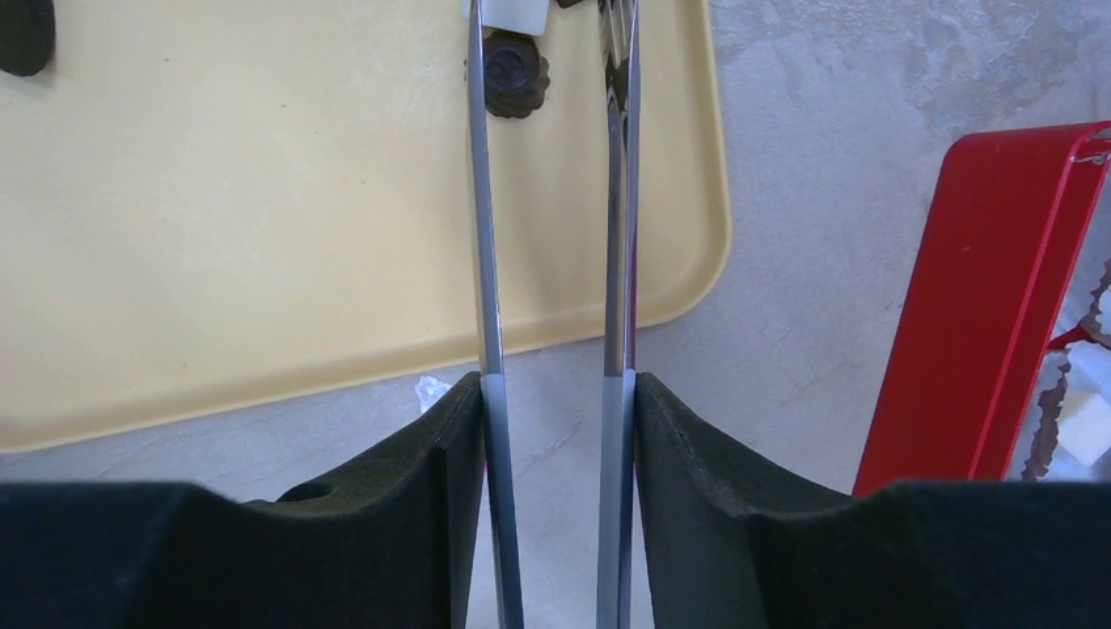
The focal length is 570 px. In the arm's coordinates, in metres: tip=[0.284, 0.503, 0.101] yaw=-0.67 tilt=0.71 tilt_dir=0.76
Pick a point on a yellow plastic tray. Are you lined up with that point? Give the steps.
Yellow plastic tray: pixel (237, 199)
Spot straight below the gripper: (537, 324)
Offset right in the picture ≈ -0.109 m
Offset up in the picture ≈ 0.049 m
Picture right, in the arm's axes = (cos(yaw), sin(yaw)) = (cos(-0.67), sin(-0.67)) = (0.784, -0.621)
Picture up, in the arm's axes = (-sin(yaw), cos(yaw)) = (0.621, 0.784)
Move = offset right × picture right + offset up × picture up = -0.109 × (0.784, -0.621) + 0.049 × (0.621, 0.784) = (-0.055, 0.106) m
Goal = tip + move = (0.284, 0.503) + (-0.055, 0.106) = (0.229, 0.609) m
Length of the move = √((-0.055)² + 0.106²) = 0.119 m
Lined up (within 0.02 m)? 0.119 ≥ 0.02, so no
